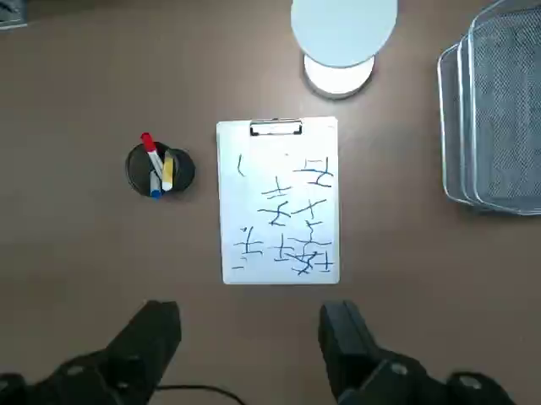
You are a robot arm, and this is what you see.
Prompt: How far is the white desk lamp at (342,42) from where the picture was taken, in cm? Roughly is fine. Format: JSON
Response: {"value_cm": 37}

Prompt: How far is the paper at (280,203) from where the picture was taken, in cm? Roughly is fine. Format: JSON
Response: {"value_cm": 61}

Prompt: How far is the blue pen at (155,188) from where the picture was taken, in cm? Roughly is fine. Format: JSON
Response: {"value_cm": 51}

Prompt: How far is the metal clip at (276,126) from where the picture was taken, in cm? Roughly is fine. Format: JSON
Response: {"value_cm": 60}

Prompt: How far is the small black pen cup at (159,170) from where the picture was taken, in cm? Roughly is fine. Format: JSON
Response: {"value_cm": 53}

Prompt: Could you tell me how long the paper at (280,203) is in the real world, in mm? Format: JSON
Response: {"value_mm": 309}

